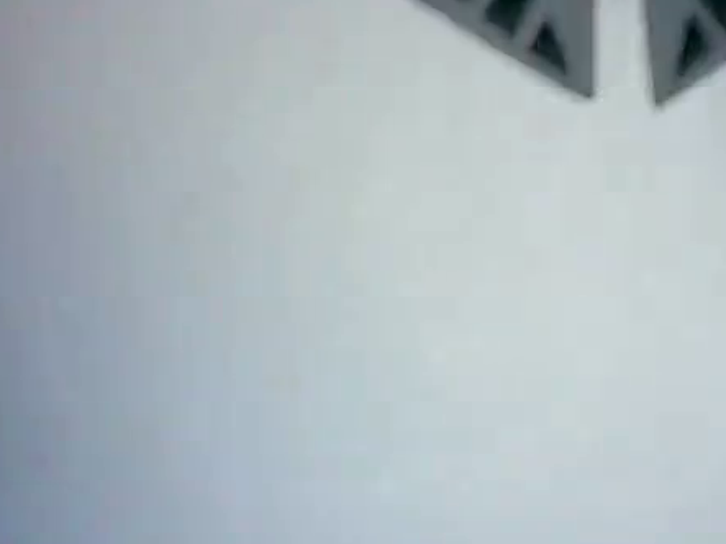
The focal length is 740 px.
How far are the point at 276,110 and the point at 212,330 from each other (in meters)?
0.086

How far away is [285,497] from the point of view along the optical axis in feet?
0.643

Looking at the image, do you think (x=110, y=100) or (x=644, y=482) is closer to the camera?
(x=644, y=482)

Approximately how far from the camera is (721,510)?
180 mm

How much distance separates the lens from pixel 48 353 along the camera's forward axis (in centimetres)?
22.7

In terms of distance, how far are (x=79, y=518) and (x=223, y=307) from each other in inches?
2.68

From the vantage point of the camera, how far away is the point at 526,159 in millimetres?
241

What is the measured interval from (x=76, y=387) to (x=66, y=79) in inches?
4.91

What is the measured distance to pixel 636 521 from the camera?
18.2cm

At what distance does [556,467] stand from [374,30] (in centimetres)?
17.2

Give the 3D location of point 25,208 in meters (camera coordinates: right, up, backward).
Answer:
(-0.114, 0.022, -0.256)

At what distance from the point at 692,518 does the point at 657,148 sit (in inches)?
4.54

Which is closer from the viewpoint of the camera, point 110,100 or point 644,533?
point 644,533

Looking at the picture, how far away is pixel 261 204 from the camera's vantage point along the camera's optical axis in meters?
0.245

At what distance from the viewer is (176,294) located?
0.761 ft

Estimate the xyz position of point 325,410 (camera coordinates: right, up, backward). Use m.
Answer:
(-0.010, -0.038, -0.207)

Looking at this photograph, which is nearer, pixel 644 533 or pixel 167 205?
pixel 644 533

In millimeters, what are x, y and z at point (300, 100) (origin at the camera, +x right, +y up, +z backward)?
(-22, 62, -265)

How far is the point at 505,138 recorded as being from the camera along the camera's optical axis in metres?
0.246

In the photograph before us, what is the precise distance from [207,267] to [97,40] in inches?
4.49

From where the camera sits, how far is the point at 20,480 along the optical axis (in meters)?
0.208
